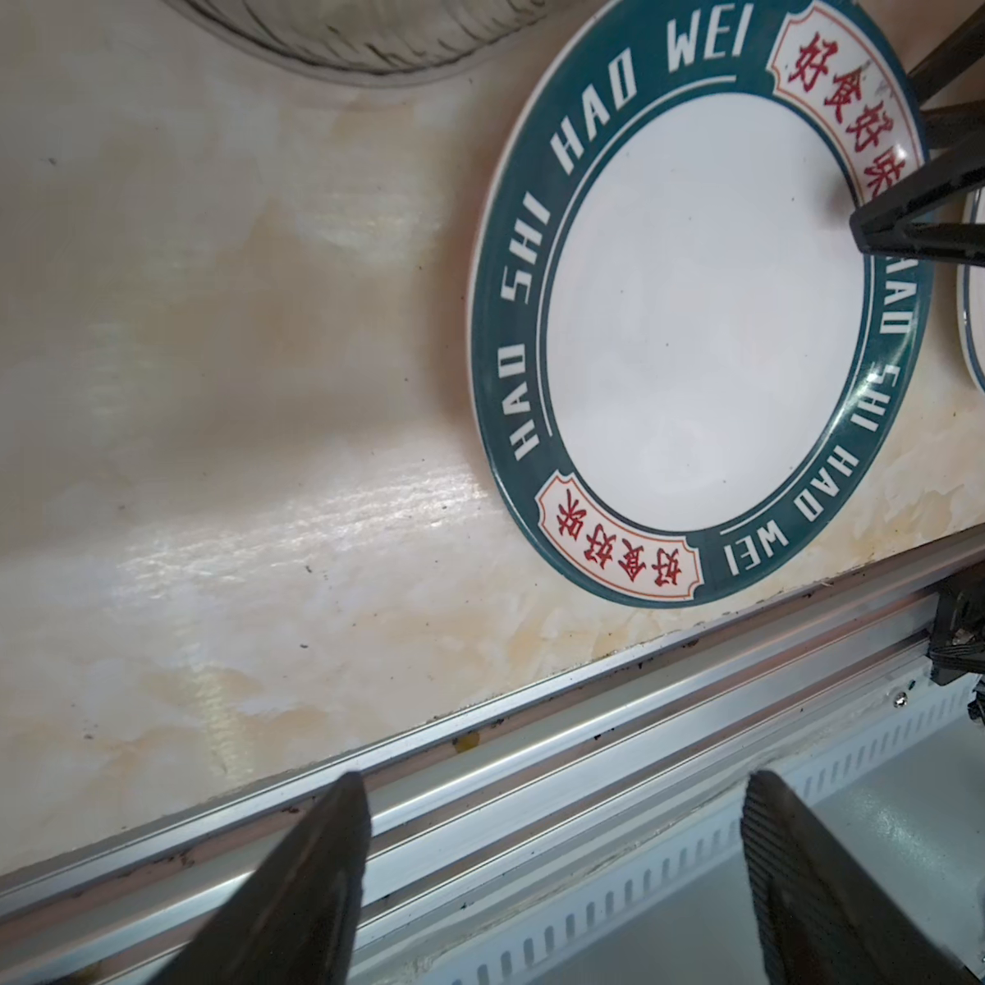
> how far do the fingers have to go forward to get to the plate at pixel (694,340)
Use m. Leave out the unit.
0.130
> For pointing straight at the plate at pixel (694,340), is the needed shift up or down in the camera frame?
up
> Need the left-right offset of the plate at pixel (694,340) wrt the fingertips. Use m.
right by 0.049
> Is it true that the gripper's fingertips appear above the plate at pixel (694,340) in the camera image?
no
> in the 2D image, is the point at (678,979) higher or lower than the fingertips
lower
